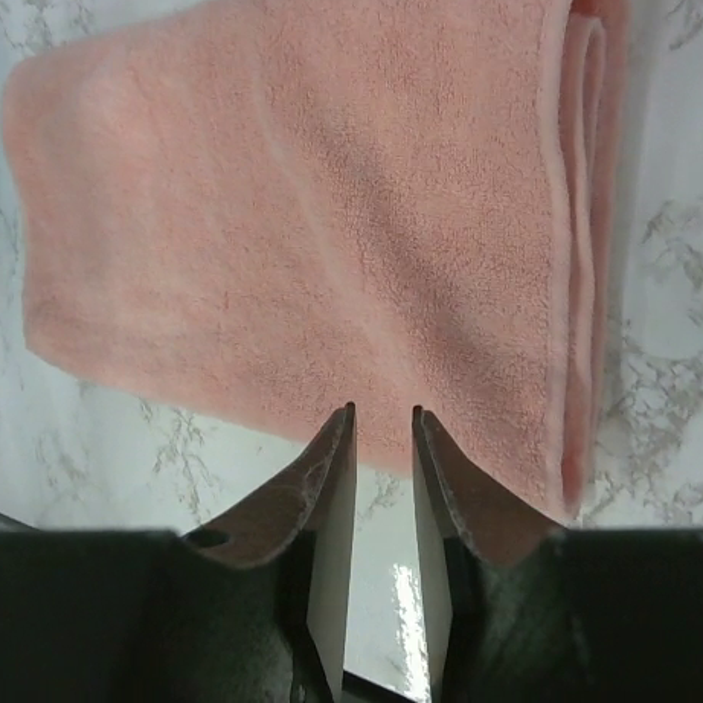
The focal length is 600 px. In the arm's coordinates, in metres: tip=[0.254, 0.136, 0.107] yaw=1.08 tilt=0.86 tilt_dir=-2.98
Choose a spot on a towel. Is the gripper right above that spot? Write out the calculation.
Towel: pixel (313, 191)
Spot straight below the gripper: (503, 361)
Error right in the picture ~ -0.080 m
Error up in the picture ~ 0.058 m
Picture right, in the arm's axes = (cos(yaw), sin(yaw)) = (cos(1.08), sin(1.08)) = (0.471, 0.882)
Picture up, in the arm's axes = (-sin(yaw), cos(yaw)) = (-0.882, 0.471)
Move = error right * picture right + error up * picture up = -0.080 * (0.471, 0.882) + 0.058 * (-0.882, 0.471) = (-0.089, -0.043) m
New position = tip + move = (0.254, 0.136) + (-0.089, -0.043) = (0.165, 0.093) m
Length of the move = sqrt((-0.089)**2 + (-0.043)**2) = 0.099 m
Lined up (within 0.02 m)? 0.099 >= 0.02, so no
